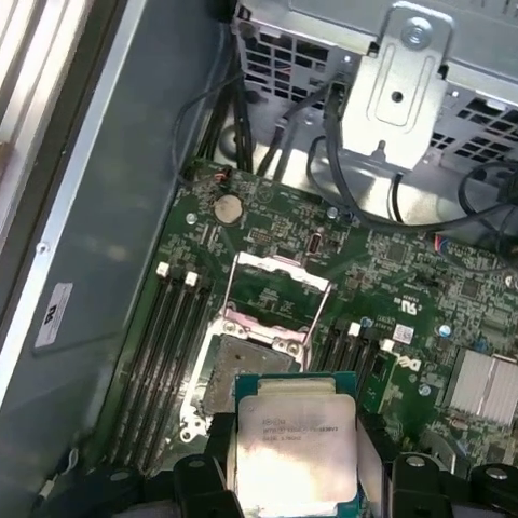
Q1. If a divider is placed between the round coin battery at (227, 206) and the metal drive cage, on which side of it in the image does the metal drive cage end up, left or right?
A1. right

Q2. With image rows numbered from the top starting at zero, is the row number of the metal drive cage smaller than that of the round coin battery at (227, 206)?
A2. yes

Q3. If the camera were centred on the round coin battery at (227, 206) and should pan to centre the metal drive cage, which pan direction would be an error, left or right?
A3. left

